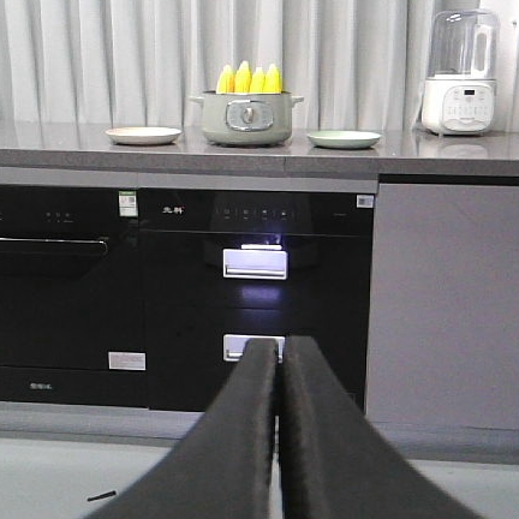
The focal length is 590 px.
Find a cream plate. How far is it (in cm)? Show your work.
Location: (126, 136)
Edges: (108, 136), (178, 136)
Span in the image = 178 − 108 = 70 px
Actual span ≈ 17.7 cm
Depth = focal length × actual span ÷ span in the image = 590 × 17.7 ÷ 70 = 149.2 cm
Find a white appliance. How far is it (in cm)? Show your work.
Location: (459, 85)
Edges: (457, 133), (462, 11)
Span in the image = √((462 − 457)² + (133 − 11)²) = 122 px
Actual span ≈ 36.1 cm
Depth = focal length × actual span ÷ span in the image = 590 × 36.1 ÷ 122 = 174.6 cm
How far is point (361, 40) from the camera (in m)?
1.937
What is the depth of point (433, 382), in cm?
156.5
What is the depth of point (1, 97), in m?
2.133
